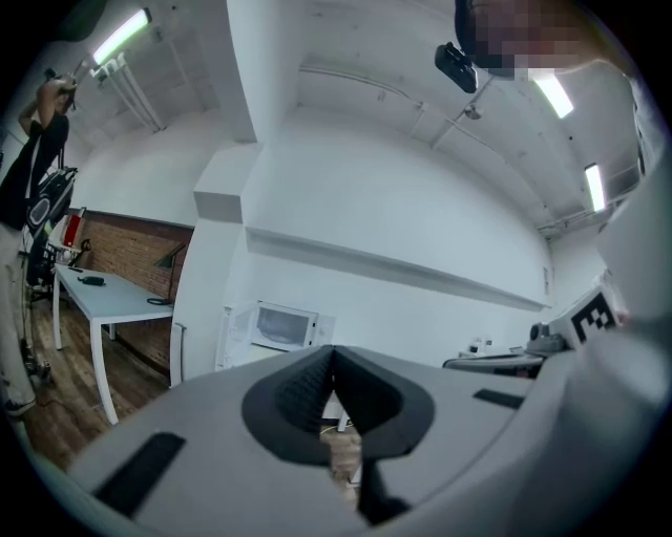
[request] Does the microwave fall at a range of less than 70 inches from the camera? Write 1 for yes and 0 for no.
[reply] 1
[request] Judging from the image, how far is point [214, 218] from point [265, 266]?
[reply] 20.9 inches
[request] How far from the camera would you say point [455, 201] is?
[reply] 53.9 inches
